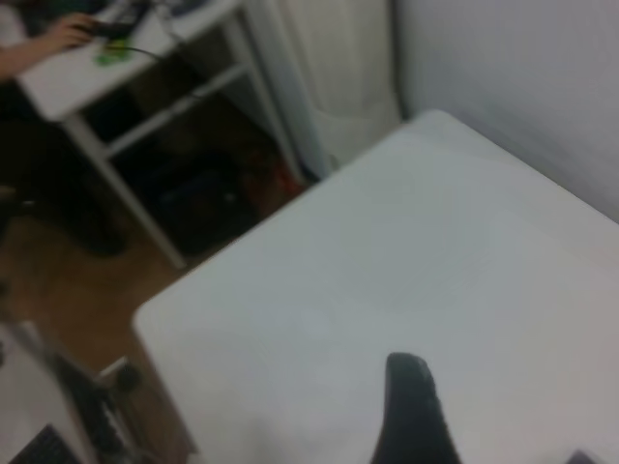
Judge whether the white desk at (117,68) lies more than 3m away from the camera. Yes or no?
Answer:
No.
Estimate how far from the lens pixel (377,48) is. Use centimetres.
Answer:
93.3cm.
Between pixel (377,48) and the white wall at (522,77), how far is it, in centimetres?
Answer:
The distance is about 24.5cm.
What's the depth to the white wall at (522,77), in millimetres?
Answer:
782mm from the camera.
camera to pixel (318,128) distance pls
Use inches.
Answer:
Its depth is about 40.9in.
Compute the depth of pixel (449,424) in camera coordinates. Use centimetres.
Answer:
Roughly 67.4cm.
